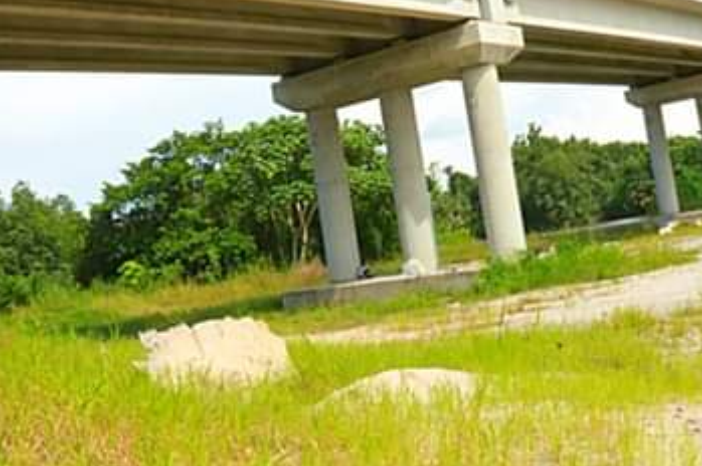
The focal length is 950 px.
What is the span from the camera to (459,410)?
214 inches

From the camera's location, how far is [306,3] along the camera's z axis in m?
16.3

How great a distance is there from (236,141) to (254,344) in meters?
28.3

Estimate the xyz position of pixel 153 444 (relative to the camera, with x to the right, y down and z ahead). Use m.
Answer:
(-0.85, 0.91, 4.27)

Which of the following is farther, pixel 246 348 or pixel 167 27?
pixel 167 27

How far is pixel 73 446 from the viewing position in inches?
162

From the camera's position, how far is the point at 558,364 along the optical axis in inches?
321

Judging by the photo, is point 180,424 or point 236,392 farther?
point 236,392

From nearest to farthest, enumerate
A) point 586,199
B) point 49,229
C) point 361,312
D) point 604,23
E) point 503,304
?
point 503,304, point 361,312, point 604,23, point 49,229, point 586,199

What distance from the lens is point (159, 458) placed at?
13.3 feet

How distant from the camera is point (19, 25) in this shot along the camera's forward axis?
51.7 ft

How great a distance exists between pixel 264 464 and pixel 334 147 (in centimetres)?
1890

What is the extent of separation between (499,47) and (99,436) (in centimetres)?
1678

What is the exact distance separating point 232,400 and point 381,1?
1316 cm

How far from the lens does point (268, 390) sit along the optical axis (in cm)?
663

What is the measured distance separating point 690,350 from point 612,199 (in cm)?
5254

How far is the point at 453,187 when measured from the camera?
2806 inches

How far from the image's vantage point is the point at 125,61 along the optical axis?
64.7 feet

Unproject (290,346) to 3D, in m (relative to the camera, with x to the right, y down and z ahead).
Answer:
(-0.60, 1.12, 9.72)

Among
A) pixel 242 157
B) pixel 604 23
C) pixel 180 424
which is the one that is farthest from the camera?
pixel 242 157

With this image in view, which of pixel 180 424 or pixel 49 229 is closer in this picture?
pixel 180 424

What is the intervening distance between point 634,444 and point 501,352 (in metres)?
3.83

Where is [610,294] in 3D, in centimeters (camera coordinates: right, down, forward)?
(392, 92, 1444)
